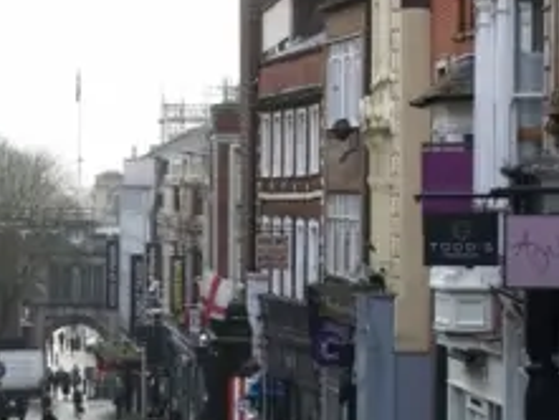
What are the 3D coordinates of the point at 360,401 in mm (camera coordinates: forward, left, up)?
(52635, -1484, -3503)

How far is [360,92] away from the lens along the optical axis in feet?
186

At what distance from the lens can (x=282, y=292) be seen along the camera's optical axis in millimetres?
71466

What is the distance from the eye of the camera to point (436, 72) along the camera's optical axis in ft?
156

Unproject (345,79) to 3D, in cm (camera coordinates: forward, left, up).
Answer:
(5871, -134, 266)

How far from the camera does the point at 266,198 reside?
73.1 metres

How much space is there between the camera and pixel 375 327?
49.7 metres

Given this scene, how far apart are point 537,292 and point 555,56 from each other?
2.54 meters

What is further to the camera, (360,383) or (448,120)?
(360,383)

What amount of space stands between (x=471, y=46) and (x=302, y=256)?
2424cm

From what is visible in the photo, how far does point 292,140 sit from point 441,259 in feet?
122

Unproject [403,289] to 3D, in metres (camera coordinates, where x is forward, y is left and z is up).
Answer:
(48.62, -2.09, -1.35)

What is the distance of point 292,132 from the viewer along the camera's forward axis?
7013cm

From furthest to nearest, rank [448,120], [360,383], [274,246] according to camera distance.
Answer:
[274,246] > [360,383] > [448,120]

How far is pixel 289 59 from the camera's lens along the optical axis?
7111 cm

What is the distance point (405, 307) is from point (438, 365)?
4.95 ft

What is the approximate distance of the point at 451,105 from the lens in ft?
136

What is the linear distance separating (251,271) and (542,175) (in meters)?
52.0

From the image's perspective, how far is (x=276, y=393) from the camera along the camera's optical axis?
225ft

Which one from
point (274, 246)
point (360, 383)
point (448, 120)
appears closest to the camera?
point (448, 120)

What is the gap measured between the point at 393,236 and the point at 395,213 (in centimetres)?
65

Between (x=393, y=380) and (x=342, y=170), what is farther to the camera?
(x=342, y=170)

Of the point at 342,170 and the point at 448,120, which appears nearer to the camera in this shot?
the point at 448,120
